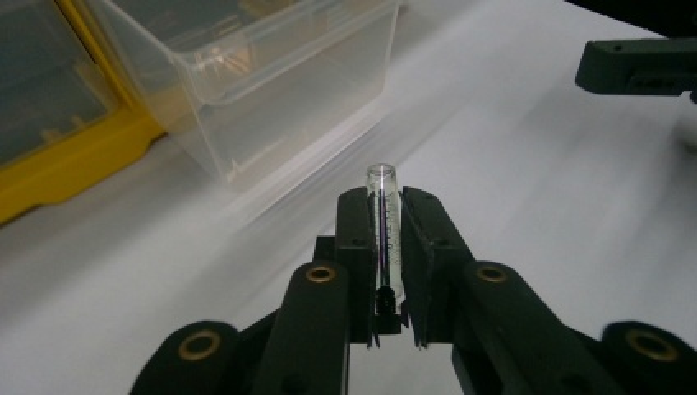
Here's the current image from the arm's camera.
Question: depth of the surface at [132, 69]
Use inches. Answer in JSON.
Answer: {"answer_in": 6.4}

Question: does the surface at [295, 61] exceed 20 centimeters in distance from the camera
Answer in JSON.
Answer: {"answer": false}

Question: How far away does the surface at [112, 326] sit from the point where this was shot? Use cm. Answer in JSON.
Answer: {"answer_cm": 16.1}

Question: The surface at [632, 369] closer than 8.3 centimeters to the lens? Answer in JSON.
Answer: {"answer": true}

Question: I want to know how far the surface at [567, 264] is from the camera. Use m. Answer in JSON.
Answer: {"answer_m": 0.184}

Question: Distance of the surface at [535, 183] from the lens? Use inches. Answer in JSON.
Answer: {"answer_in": 8.4}

